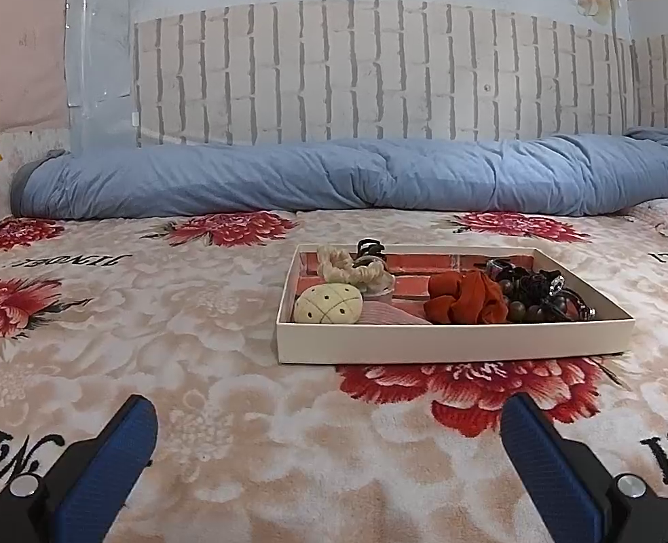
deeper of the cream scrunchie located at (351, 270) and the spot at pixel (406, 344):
The cream scrunchie located at (351, 270)
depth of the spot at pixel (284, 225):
32.4 in
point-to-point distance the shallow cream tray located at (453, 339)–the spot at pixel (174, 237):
22.3 in
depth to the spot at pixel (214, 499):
7.6 in
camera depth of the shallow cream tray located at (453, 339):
12.4 in
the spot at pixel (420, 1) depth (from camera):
45.1 in
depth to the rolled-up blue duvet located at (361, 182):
35.7 in
